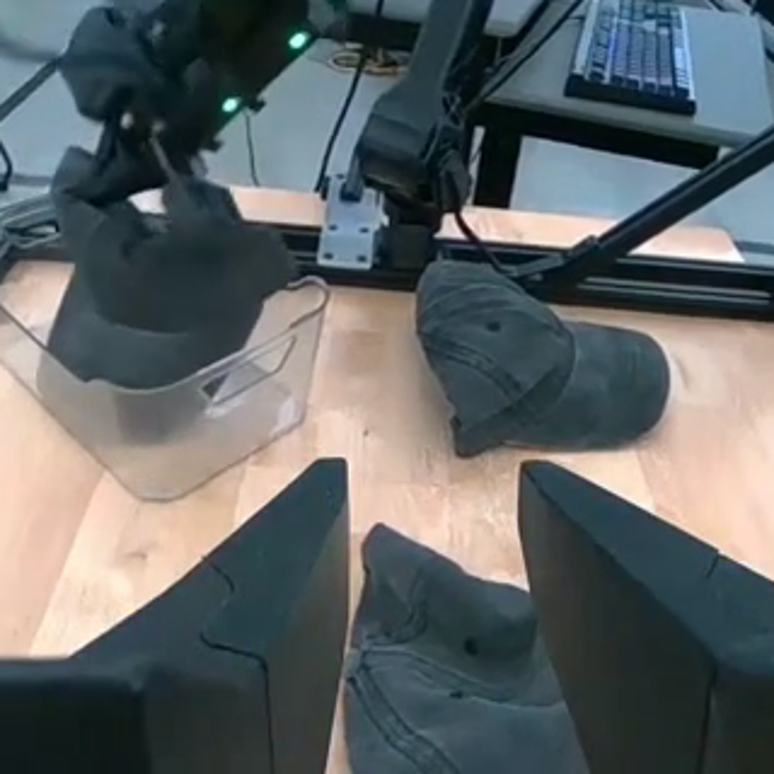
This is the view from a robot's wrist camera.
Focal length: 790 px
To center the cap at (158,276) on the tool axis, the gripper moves 12.4 cm to the left and 6.1 cm down.
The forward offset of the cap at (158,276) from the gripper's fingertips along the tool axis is 34.3 cm.
